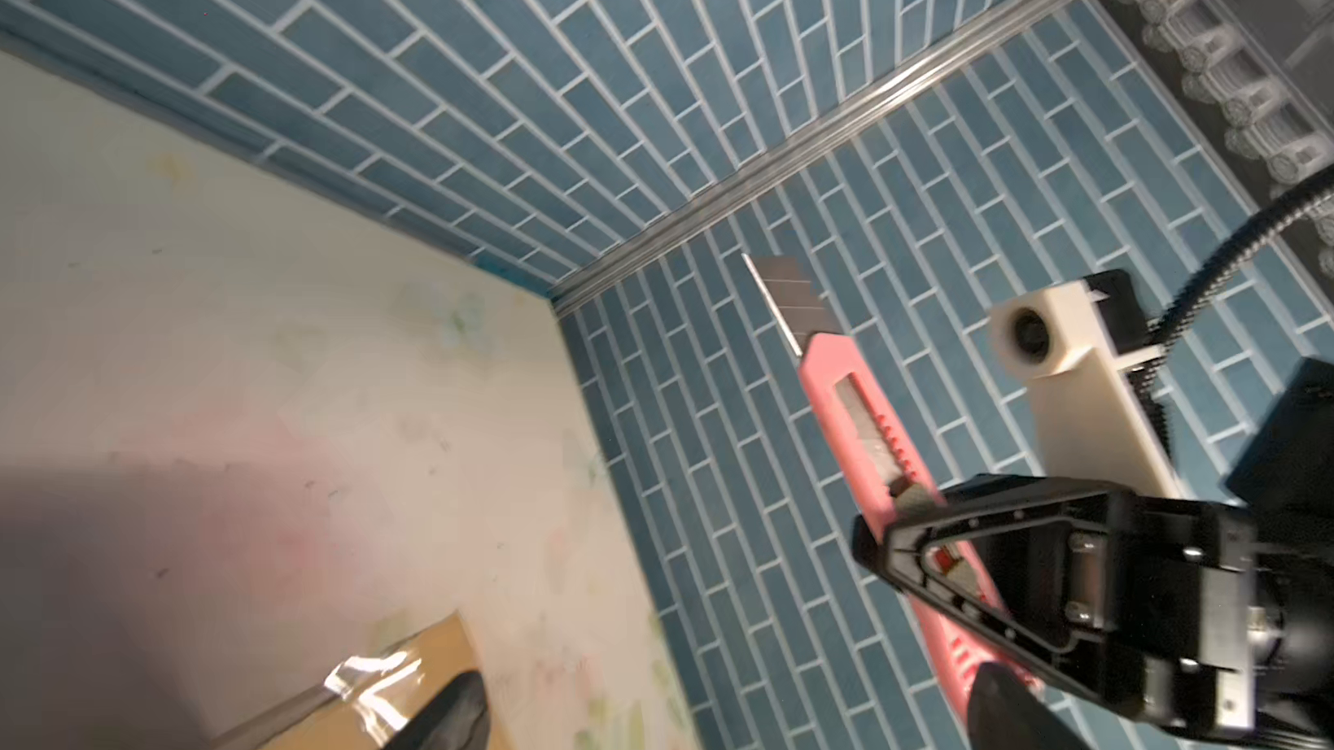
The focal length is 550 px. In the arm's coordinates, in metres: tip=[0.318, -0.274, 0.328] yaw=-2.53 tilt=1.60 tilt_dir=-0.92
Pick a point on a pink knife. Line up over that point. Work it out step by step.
Pink knife: at (859, 414)
Going straight down, the gripper lands: below the image
Gap right in the image ≈ 0.029 m
Gap up in the image ≈ 0.103 m
Image right, in the arm's axes = (cos(yaw), sin(yaw)) = (cos(-2.53), sin(-2.53)) = (-0.819, -0.574)
Image up, in the arm's axes = (-sin(yaw), cos(yaw)) = (0.574, -0.819)
Move = gap right × image right + gap up × image up = 0.029 × (-0.819, -0.574) + 0.103 × (0.574, -0.819) = (0.035, -0.101) m
Goal = tip + move = (0.318, -0.274) + (0.035, -0.101) = (0.353, -0.375) m
Length of the move = √(0.035² + (-0.101)²) = 0.107 m
Lined up before moving (within 0.02 m)? 0.107 ≥ 0.02, so no
